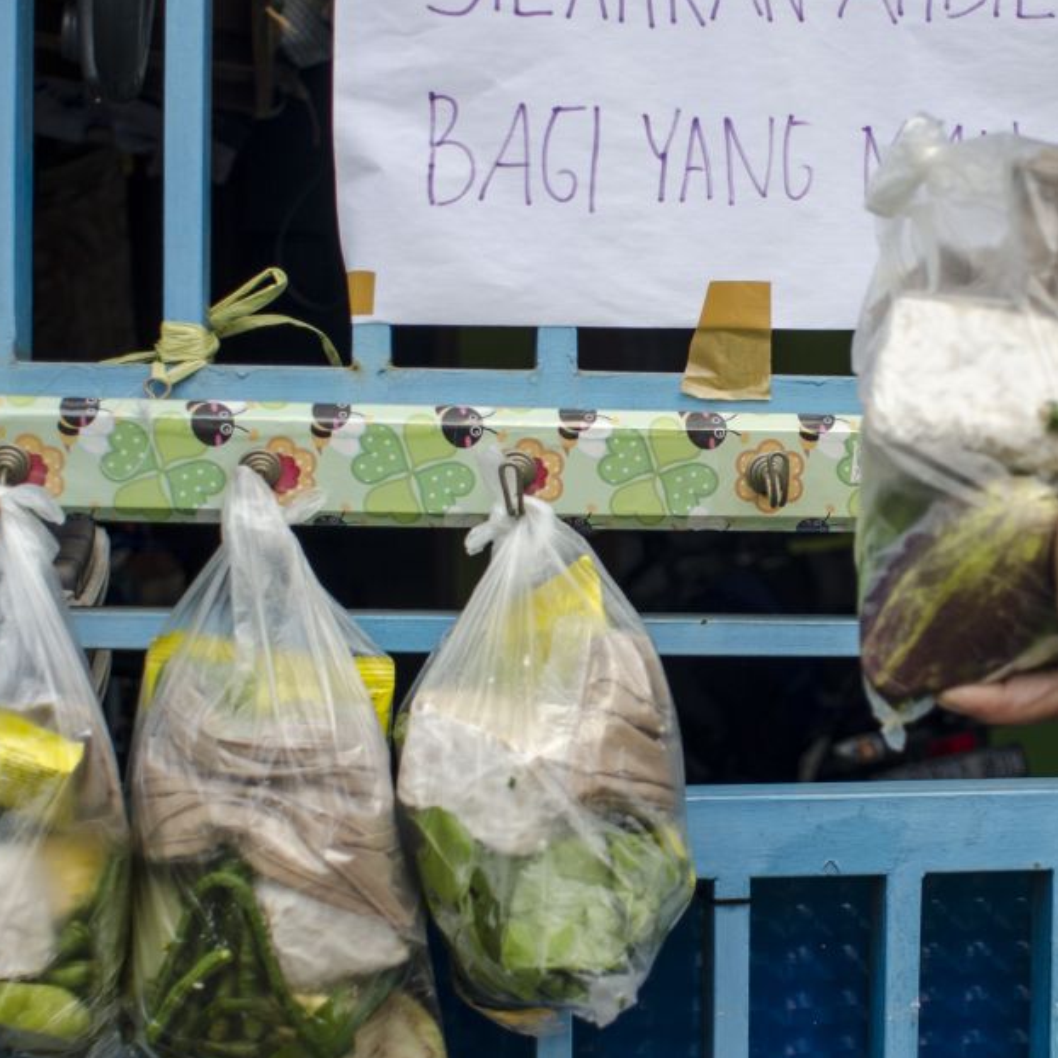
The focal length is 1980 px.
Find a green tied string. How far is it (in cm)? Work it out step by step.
Position in the image: (215, 329)
Edge pixels: (109, 364), (288, 286)
Apparent size = √((288 − 109)² + (364 − 286)²) = 195 px
Actual size ≈ 8.3 cm
Depth = focal length × actual size / apparent size = 1980 × 8.3 / 195 = 84.3 cm
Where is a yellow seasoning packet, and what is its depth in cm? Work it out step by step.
Position in the image: (284, 672)
Edge pixels: (145, 655), (397, 686)
Apparent size = √((397 − 145)² + (686 − 655)²) = 254 px
Actual size ≈ 9.9 cm
Depth = focal length × actual size / apparent size = 1980 × 9.9 / 254 = 77.2 cm
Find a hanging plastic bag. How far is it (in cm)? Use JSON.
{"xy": [276, 846], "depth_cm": 73.3}
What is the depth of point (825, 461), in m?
0.85
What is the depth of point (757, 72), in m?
0.87
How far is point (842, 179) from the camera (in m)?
0.87
